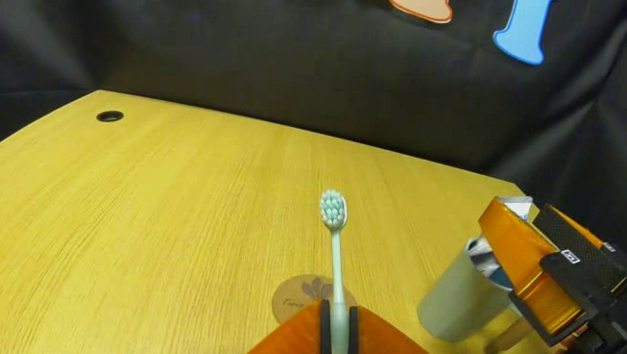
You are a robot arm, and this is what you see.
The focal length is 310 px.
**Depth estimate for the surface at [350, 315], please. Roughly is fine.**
Roughly 13 centimetres

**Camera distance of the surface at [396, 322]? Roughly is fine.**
Roughly 26 centimetres

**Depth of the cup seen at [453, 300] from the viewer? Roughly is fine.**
Roughly 23 centimetres

